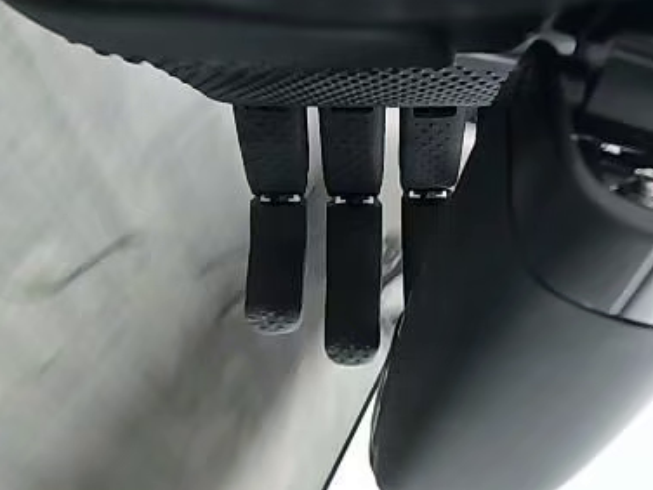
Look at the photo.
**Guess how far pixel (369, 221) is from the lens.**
around 0.167 m

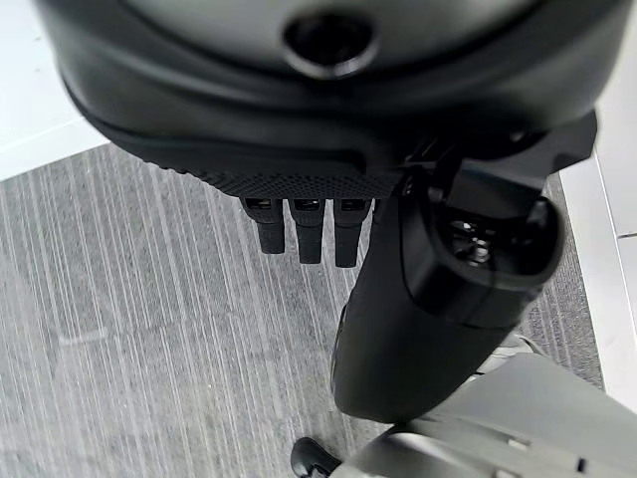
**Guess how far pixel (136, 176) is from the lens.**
around 0.616 m

